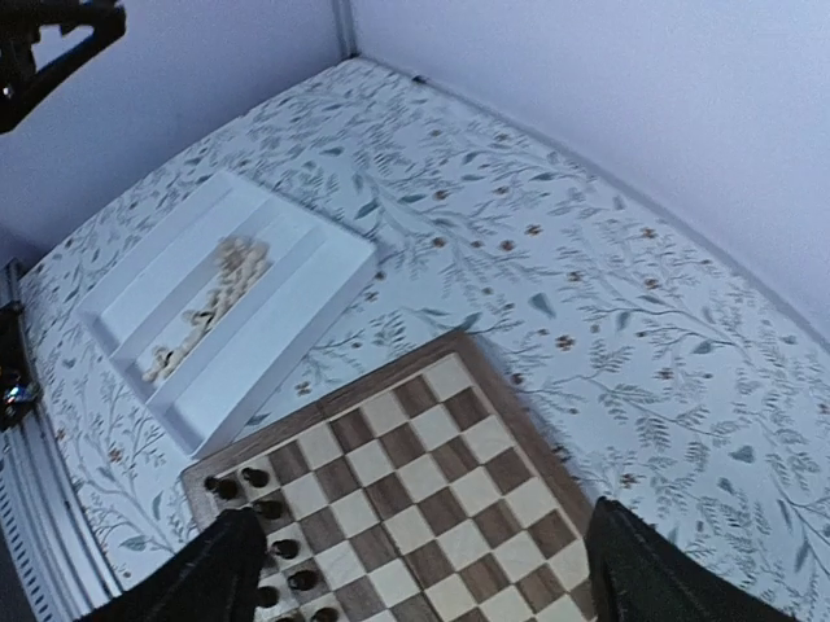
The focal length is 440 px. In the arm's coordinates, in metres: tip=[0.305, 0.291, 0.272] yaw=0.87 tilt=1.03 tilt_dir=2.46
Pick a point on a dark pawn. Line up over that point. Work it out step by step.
Dark pawn: at (257, 478)
Going straight down, the gripper lands at: (431, 560)
Gap right in the image ≈ -0.138 m
Gap up in the image ≈ 0.059 m
Image right, in the arm's axes = (cos(yaw), sin(yaw)) = (cos(0.87), sin(0.87)) = (0.645, 0.764)
Image up, in the arm's axes = (-sin(yaw), cos(yaw)) = (-0.764, 0.645)
Move = gap right · image right + gap up · image up = -0.138 · (0.645, 0.764) + 0.059 · (-0.764, 0.645) = (-0.134, -0.067) m
Goal = tip + move = (0.305, 0.291) + (-0.134, -0.067) = (0.171, 0.224) m
Length of the move = √((-0.134)² + (-0.067)²) = 0.150 m
Lined up to begin with (within 0.02 m)? 0.150 ≥ 0.02, so no
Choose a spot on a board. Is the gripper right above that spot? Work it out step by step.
Board: at (431, 502)
Going straight down, the gripper lands at: (431, 560)
Gap right in the image ≈ 0.000 m
Gap up in the image ≈ 0.045 m
Image right, in the arm's axes = (cos(yaw), sin(yaw)) = (cos(0.87), sin(0.87)) = (0.645, 0.764)
Image up, in the arm's axes = (-sin(yaw), cos(yaw)) = (-0.764, 0.645)
Move = gap right · image right + gap up · image up = 0.000 · (0.645, 0.764) + 0.045 · (-0.764, 0.645) = (-0.034, 0.029) m
Goal = tip + move = (0.305, 0.291) + (-0.034, 0.029) = (0.271, 0.320) m
Length of the move = √((-0.034)² + 0.029²) = 0.045 m
Lined up (within 0.02 m)? 0.045 ≥ 0.02, so no
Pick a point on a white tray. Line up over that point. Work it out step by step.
White tray: at (320, 264)
Going straight down, the gripper lands at: (431, 560)
Gap right in the image ≈ -0.110 m
Gap up in the image ≈ 0.290 m
Image right, in the arm's axes = (cos(yaw), sin(yaw)) = (cos(0.87), sin(0.87)) = (0.645, 0.764)
Image up, in the arm's axes = (-sin(yaw), cos(yaw)) = (-0.764, 0.645)
Move = gap right · image right + gap up · image up = -0.110 · (0.645, 0.764) + 0.290 · (-0.764, 0.645) = (-0.293, 0.103) m
Goal = tip + move = (0.305, 0.291) + (-0.293, 0.103) = (0.012, 0.394) m
Length of the move = √((-0.293)² + 0.103²) = 0.311 m
Lined up to begin with (within 0.02 m)? 0.311 ≥ 0.02, so no
